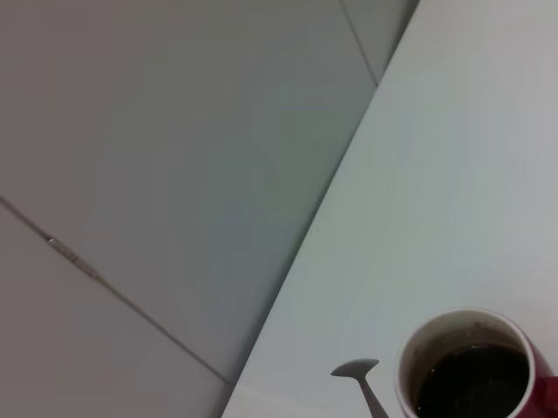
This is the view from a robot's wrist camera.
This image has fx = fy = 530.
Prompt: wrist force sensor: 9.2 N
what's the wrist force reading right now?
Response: The wrist force sensor reads 9.2 N.

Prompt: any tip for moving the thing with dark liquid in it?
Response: Keep it upright and move slowly.

Prompt: What's the range from the camera to the point @ (473,380)? In centimetres, please.
Response: 37 centimeters

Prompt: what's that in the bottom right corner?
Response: It's a mug with a pale inside.

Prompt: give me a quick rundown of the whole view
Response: The view is tilted, with a plain white surface running diagonally next to grey panels that have thin seams. A mug with dark liquid in it sits in a lower corner. A dark object with a flared end is beside it.

